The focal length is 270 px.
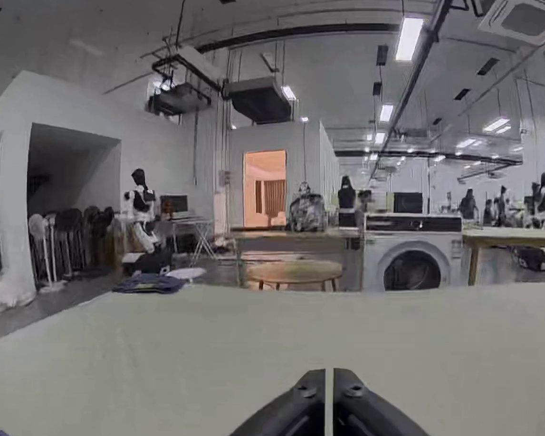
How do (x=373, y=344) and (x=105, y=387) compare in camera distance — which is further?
(x=373, y=344)

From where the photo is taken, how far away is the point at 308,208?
5.779 feet

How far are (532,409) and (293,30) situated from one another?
4.679m

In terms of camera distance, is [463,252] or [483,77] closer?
[463,252]

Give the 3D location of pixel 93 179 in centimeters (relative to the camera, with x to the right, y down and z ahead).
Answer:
(-368.6, -87.3, 484.5)

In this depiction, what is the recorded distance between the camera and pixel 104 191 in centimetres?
473.1

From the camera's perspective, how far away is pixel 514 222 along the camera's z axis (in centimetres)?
466.8

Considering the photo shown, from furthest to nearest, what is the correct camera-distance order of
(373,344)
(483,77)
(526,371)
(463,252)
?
1. (483,77)
2. (463,252)
3. (373,344)
4. (526,371)

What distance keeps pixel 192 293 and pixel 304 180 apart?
574.8 cm

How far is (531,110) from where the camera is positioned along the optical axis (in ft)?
13.349

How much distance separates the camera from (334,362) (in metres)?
0.491

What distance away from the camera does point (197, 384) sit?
433 mm

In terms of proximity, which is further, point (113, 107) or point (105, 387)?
point (113, 107)

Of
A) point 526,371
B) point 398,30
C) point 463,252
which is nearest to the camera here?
point 526,371

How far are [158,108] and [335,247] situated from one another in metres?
5.834

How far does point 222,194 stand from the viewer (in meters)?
6.701

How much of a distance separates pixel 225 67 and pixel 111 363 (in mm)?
6677

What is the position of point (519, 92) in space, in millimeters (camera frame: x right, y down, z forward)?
(5893, -3487, 4378)

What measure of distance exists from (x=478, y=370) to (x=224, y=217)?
6.573 metres

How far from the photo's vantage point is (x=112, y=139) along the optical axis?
4498 millimetres

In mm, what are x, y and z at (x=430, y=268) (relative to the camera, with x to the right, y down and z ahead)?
(930, 287, 1388)

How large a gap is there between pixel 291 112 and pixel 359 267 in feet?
18.536

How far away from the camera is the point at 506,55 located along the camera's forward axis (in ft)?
14.691
